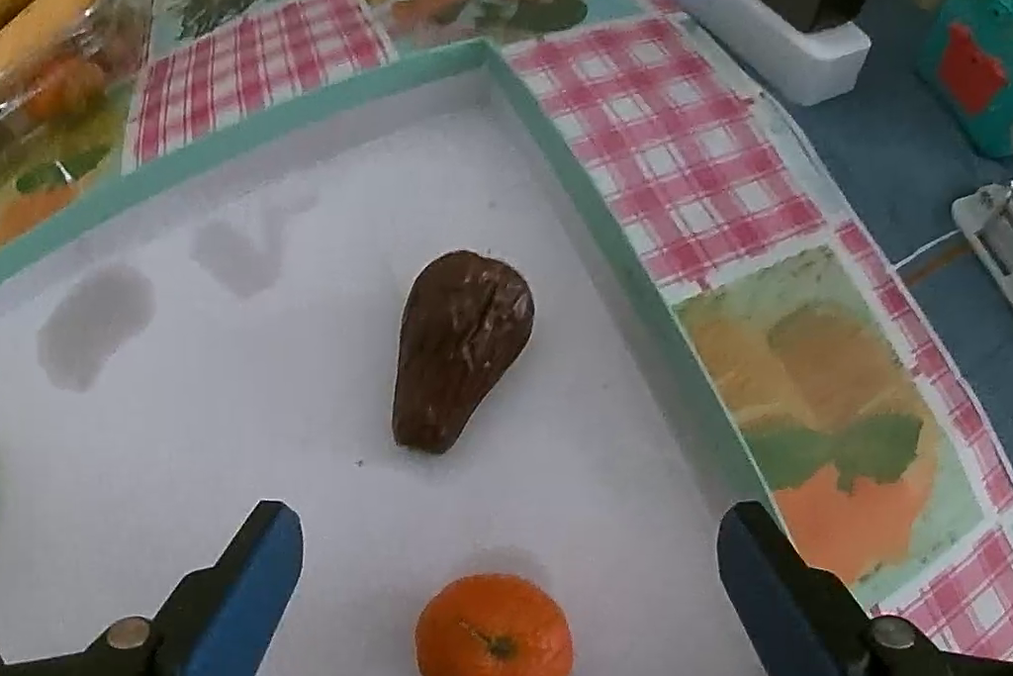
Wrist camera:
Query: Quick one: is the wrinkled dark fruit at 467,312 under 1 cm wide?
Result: no
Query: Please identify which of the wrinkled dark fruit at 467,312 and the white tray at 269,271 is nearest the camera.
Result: the wrinkled dark fruit
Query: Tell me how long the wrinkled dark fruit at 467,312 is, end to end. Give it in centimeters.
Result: 5.3 cm
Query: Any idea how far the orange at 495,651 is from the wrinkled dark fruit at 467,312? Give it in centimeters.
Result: 8.4 cm
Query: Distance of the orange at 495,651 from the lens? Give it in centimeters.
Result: 12.0 cm
